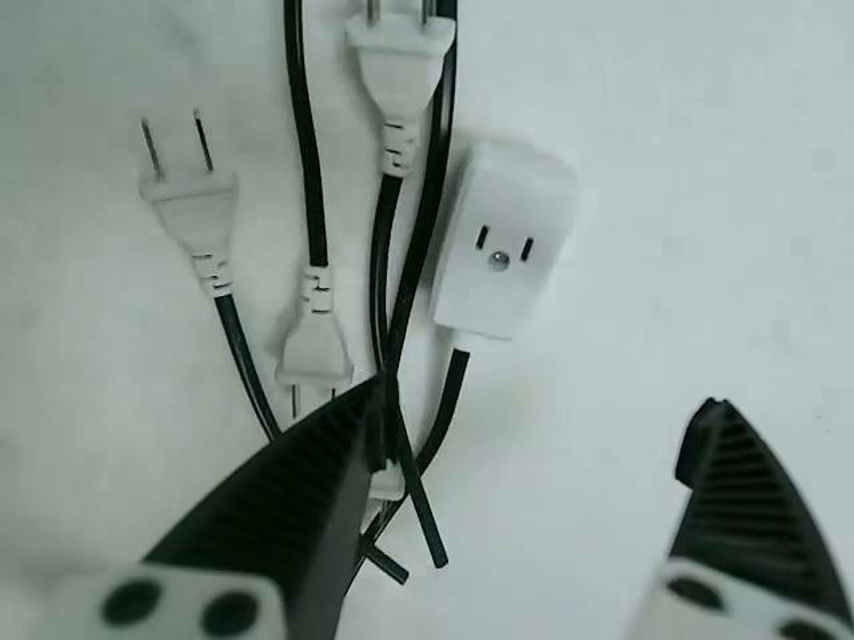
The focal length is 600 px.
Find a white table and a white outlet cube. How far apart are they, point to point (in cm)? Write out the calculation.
White table: at (694, 160), depth ≈ 16.5 cm
White outlet cube: at (501, 246), depth ≈ 16.3 cm
Difference across the image ≈ 5.7 cm
Depth difference = 16.5 - 16.3 = 0.2 cm
Straight-line distance = sqrt(difference across the image^2 + depth difference^2) = sqrt(5.7^2 + 0.2^2) = 5.7 cm
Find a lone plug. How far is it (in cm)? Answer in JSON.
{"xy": [188, 200], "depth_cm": 17.9}
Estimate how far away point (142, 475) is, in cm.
23.3
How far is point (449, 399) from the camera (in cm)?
19.7
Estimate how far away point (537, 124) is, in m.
0.163
